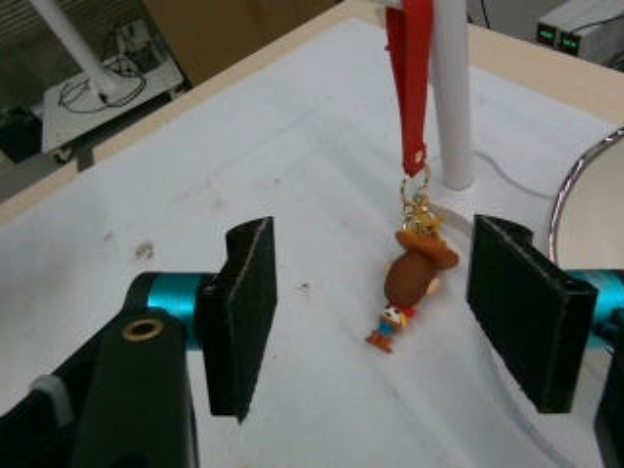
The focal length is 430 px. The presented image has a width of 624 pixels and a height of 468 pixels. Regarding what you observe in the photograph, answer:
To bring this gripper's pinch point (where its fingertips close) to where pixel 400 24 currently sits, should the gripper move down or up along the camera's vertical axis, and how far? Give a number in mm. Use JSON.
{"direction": "up", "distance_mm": 105}

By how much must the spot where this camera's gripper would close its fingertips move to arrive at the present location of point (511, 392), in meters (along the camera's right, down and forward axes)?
(0.081, 0.069, 0.084)

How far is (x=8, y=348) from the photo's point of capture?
0.339 meters

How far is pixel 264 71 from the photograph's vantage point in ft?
1.631

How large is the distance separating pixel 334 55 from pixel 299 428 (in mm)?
390

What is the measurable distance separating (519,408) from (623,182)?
0.370 ft

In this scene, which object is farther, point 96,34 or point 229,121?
point 96,34

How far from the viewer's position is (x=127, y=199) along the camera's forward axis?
0.417m

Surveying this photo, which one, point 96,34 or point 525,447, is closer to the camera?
point 525,447

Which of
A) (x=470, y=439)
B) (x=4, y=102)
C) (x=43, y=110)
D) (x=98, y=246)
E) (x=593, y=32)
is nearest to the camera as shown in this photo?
(x=470, y=439)

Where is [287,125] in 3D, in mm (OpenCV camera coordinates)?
(-23, -105, 412)

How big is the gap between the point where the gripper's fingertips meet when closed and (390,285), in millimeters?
137

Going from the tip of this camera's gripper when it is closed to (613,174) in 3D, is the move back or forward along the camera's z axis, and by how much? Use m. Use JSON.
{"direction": "forward", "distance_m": 0.068}

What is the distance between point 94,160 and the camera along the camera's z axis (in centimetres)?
52.3

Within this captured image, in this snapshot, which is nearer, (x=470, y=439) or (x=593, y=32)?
(x=470, y=439)

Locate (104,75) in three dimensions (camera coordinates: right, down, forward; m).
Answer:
(-0.936, -0.719, 1.942)

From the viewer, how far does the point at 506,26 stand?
133.9 cm

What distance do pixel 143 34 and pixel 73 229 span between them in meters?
1.905

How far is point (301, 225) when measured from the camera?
322 mm

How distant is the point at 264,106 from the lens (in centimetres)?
44.8

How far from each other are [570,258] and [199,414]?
0.704 feet

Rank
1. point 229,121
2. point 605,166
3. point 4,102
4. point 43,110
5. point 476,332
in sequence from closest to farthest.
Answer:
1. point 605,166
2. point 476,332
3. point 229,121
4. point 43,110
5. point 4,102

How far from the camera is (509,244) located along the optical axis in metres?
0.085

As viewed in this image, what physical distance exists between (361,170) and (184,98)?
1.057ft

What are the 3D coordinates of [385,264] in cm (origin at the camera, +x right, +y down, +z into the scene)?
(4.8, 2.0, 27.5)

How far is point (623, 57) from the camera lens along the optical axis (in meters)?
1.174

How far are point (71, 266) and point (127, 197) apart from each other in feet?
0.267
